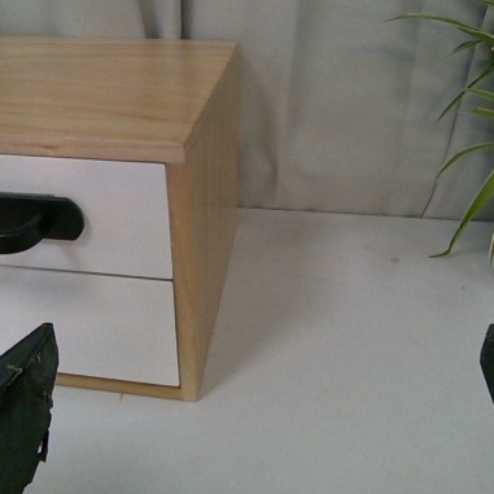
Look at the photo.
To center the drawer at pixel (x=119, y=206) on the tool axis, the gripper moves 7 cm left and 8 cm down.
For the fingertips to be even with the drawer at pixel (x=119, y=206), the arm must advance 19 cm.
